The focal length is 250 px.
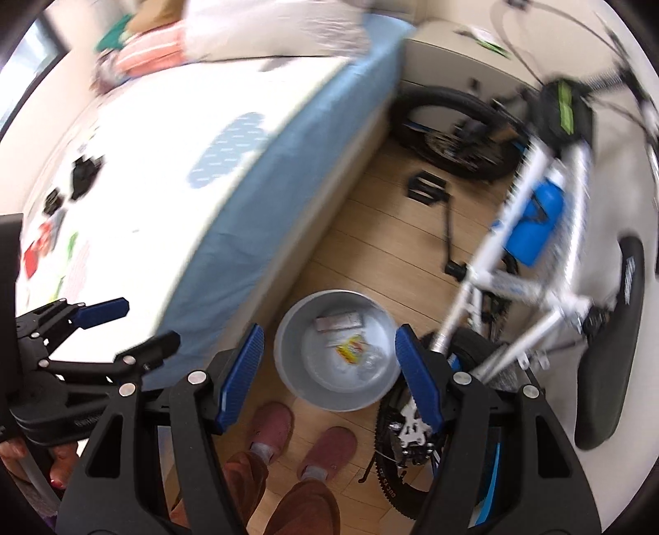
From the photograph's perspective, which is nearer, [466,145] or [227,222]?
[227,222]

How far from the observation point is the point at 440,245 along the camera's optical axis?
2.462 feet

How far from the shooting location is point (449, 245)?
459mm

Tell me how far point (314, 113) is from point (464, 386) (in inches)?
16.56

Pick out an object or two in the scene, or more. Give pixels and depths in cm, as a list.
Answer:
- bed (255, 197): 33.9 cm
- pale packet (339, 322): 67.3 cm

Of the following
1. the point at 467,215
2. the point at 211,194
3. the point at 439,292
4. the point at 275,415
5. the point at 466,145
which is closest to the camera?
the point at 211,194

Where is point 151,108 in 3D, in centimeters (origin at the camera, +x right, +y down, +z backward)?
(-46.6, -41.0, -44.6)

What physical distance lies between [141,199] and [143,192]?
0.049ft

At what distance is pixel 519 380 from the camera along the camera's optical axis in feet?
0.807

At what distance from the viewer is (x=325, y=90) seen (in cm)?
36.8

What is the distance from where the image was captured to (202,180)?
307 millimetres

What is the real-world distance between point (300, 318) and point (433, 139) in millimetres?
641

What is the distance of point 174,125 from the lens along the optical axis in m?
0.381

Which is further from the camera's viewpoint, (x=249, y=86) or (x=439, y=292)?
(x=439, y=292)

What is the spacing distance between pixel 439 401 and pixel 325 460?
2.257ft

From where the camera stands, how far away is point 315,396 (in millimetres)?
469

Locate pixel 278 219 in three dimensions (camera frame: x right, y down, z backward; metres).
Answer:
(-0.084, -0.076, -0.413)

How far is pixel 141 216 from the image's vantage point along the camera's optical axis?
30.9 cm
